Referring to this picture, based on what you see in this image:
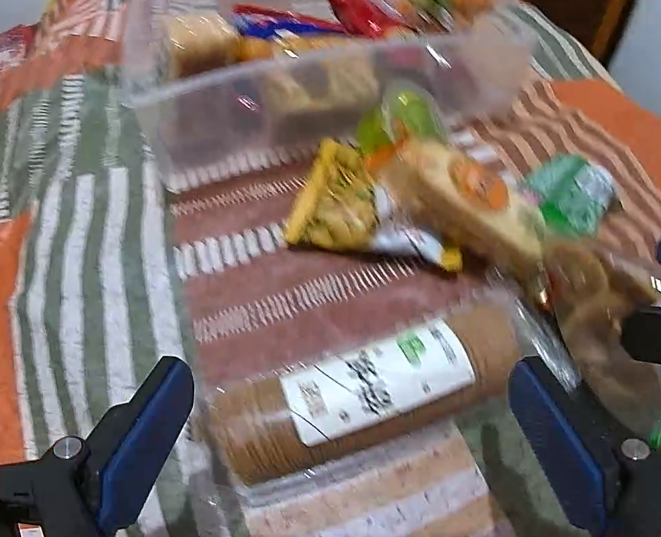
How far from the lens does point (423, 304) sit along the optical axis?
182 mm

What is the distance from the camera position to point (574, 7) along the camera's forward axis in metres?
1.56

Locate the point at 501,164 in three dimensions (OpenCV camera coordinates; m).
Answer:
(0.105, -0.064, 0.236)

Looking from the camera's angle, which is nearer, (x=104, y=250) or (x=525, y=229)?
(x=525, y=229)

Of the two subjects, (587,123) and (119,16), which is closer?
(587,123)

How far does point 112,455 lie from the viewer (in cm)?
6.8

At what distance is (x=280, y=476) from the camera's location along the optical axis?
12.7 centimetres

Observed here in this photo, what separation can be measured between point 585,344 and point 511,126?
19.2cm

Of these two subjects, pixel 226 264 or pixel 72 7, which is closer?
pixel 226 264

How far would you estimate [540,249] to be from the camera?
160 mm

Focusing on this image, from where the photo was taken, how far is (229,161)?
23.4 centimetres

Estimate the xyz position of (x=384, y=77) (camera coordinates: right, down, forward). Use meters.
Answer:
(0.030, -0.109, 0.220)

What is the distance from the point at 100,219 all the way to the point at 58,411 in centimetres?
11.3

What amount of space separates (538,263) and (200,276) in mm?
154

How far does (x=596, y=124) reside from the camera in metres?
0.28

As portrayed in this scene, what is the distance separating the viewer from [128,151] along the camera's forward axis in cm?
25.5

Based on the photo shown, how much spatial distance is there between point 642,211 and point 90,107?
41.3 cm

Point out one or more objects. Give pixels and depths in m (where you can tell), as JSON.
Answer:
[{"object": "brown biscuit roll", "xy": [359, 391], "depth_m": 0.127}, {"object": "clear container", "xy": [325, 77]}, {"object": "snack packets", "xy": [420, 206], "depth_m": 0.176}, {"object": "striped bed quilt", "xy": [94, 241], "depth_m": 0.204}]
